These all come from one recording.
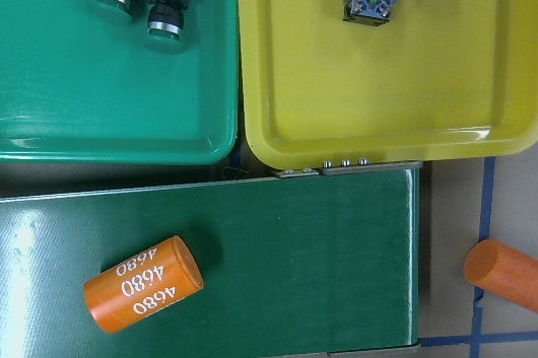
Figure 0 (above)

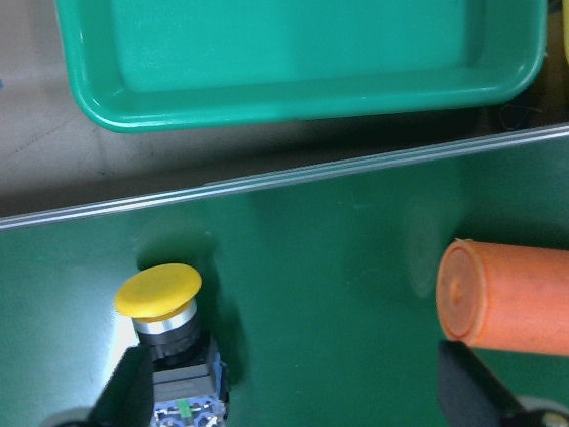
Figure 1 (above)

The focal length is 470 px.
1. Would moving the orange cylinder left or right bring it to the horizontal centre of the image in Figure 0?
right
